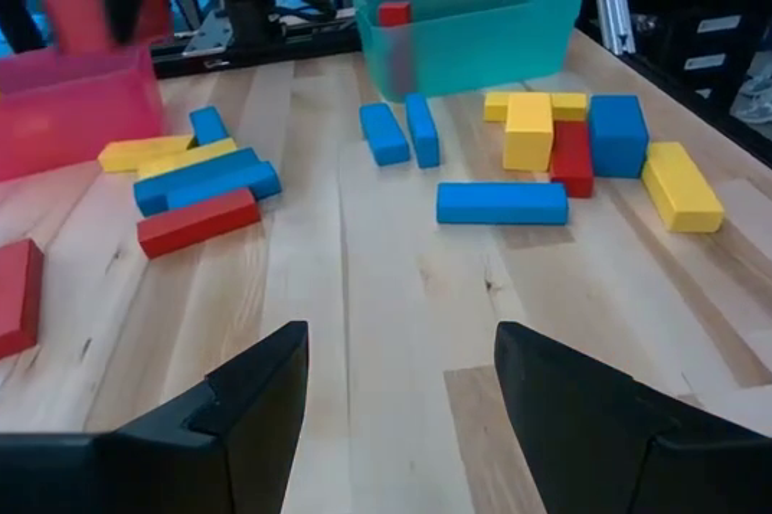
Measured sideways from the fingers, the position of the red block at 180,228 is 12.5 cm left.
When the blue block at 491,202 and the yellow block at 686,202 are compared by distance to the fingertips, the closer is the blue block.
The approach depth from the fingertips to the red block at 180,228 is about 18.4 cm.
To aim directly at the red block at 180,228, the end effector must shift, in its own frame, down.
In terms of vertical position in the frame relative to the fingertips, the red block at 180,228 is further up.
